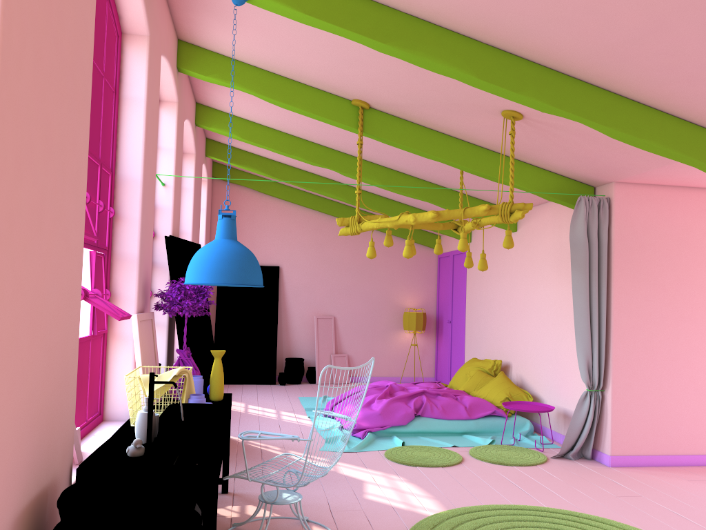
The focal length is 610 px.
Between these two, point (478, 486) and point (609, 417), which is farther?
point (609, 417)

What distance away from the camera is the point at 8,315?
81.2 inches

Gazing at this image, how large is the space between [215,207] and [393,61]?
7.15 meters

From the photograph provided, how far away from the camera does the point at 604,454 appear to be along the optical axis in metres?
6.34

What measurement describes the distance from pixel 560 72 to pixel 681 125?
1.04m

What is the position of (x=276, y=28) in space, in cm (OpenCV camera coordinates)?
(-64, -204, 514)

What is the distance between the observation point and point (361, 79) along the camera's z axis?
5659 millimetres

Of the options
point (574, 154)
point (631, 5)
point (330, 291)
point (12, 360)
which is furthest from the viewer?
point (330, 291)

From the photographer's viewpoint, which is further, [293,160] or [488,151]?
[293,160]

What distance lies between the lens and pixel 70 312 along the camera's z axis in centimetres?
277

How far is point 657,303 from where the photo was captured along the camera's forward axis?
252 inches

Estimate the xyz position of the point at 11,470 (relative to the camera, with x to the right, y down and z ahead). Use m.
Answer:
(-1.20, 0.69, 2.14)

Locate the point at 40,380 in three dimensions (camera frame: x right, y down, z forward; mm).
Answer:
(-1230, 426, 2404)

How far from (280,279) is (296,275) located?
0.32 m

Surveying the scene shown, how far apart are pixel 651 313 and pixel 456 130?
279cm

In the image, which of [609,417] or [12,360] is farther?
[609,417]

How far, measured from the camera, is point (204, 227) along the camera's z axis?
1053 cm

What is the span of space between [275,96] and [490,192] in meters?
3.35

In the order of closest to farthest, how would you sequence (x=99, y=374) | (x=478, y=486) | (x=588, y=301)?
(x=99, y=374)
(x=478, y=486)
(x=588, y=301)

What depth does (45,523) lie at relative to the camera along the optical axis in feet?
8.30

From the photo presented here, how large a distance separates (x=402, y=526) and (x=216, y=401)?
65.9 inches

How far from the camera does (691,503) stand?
516cm

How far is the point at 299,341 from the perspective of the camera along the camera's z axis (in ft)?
38.6
